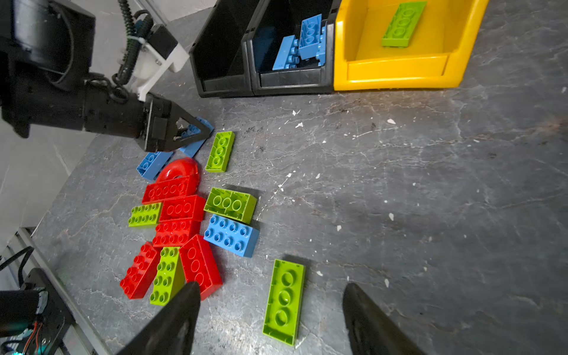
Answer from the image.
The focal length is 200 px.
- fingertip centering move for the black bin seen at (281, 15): 0.020 m to the right / 0.163 m up
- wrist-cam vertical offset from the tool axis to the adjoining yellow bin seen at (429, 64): 0.093 m up
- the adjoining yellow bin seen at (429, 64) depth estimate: 0.195 m
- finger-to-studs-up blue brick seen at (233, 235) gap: 0.147 m
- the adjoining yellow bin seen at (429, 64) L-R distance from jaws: 0.158 m to the right
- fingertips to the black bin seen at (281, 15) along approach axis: 0.335 m
